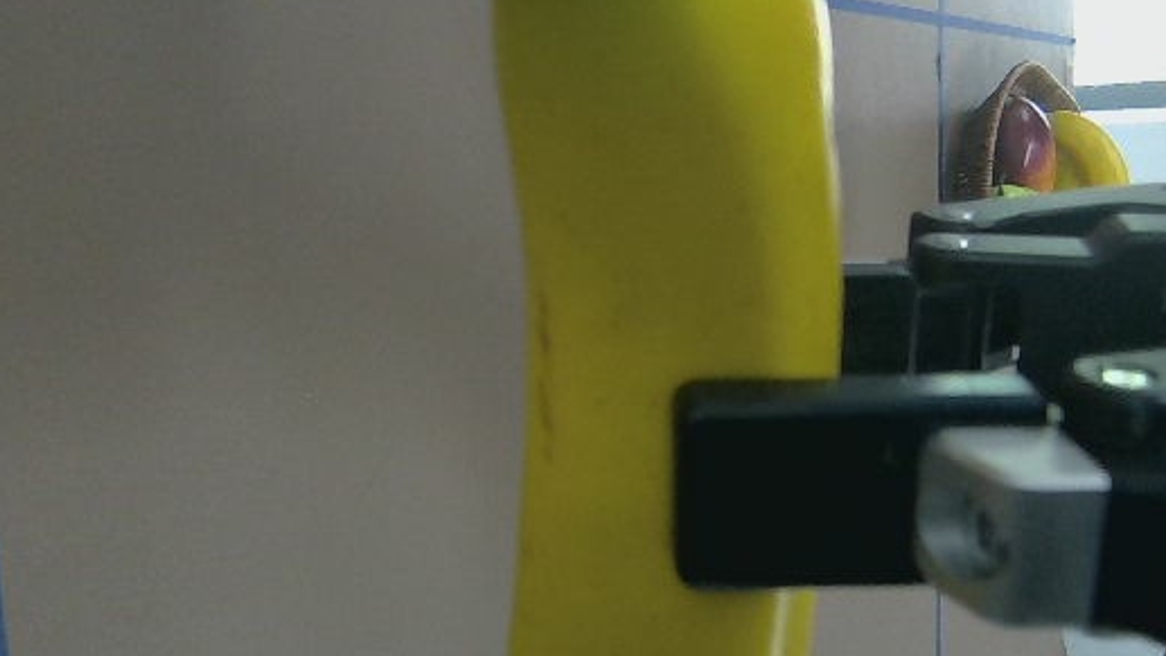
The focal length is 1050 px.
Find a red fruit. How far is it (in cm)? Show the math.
Pixel: (1025, 161)
Edge pixels: (995, 143), (1054, 143)
Span in pixels = 1054 - 995 = 59 px
Real span ~ 5.1 cm
Depth = focal length * real span / span in pixels = 1050 * 5.1 / 59 = 90.8 cm
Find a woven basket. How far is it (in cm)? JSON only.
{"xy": [1029, 82], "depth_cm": 96.3}
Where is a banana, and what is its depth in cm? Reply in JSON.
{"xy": [664, 39], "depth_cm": 10.9}
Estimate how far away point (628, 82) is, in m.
0.11
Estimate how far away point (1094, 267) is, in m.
0.13
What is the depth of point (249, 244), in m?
0.40
